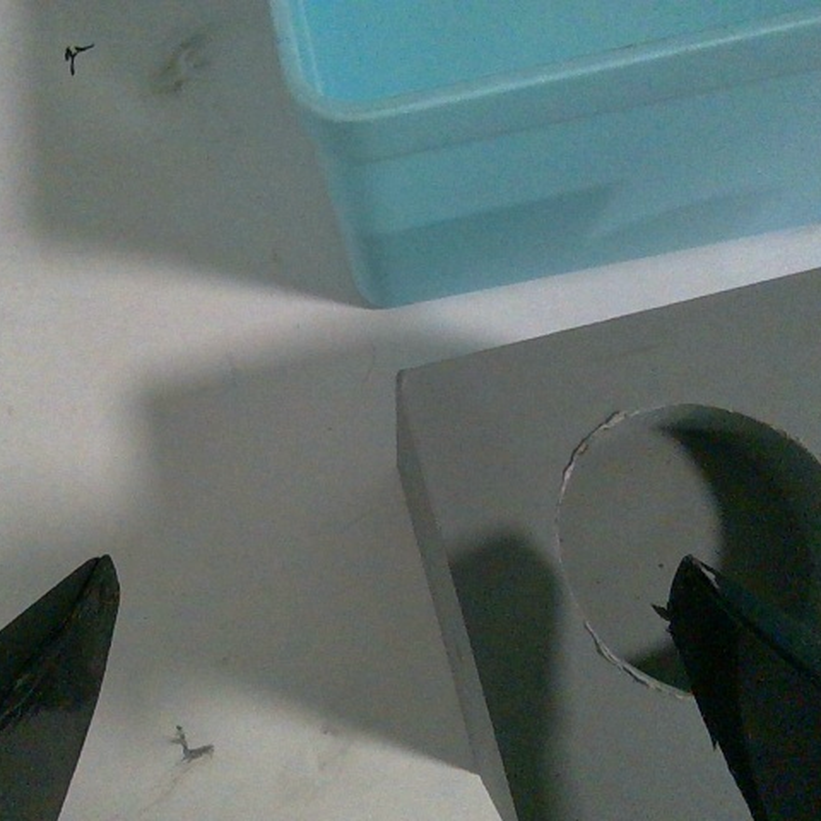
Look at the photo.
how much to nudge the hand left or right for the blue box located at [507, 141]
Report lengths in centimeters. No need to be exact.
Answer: right: 3
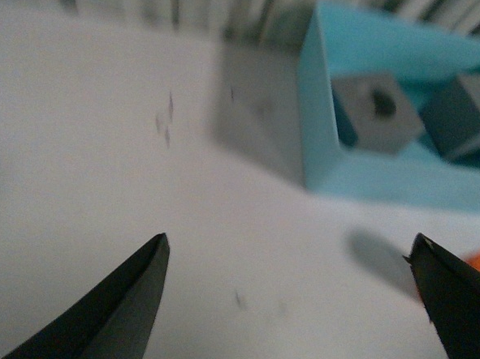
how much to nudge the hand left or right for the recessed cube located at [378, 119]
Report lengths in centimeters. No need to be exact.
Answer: right: 13
